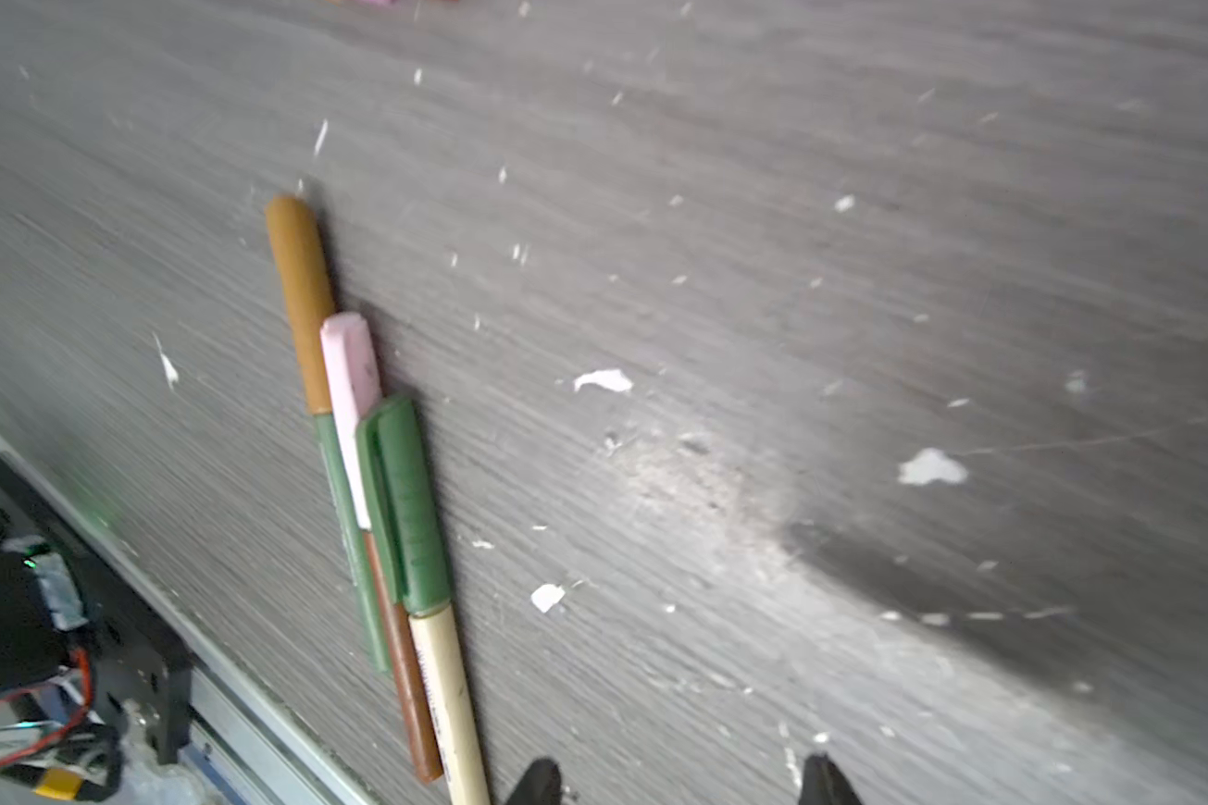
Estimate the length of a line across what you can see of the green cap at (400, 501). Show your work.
Physical span ≈ 5.8 cm
Endpoints: (381, 402), (423, 614)
Span in pixels = √((423 − 381)² + (614 − 402)²) = 216 px
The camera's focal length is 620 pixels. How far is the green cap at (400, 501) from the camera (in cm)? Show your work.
Distance = focal length × physical span / span in pixels = 620 × 5.8 / 216 = 16.6 cm
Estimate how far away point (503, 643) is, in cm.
18.2
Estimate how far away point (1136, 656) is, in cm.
10.8
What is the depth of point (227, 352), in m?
0.221
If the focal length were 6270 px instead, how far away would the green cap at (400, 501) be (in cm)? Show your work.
Distance = focal length × physical span / span in pixels = 6270 × 5.8 / 216 = 168.4 cm
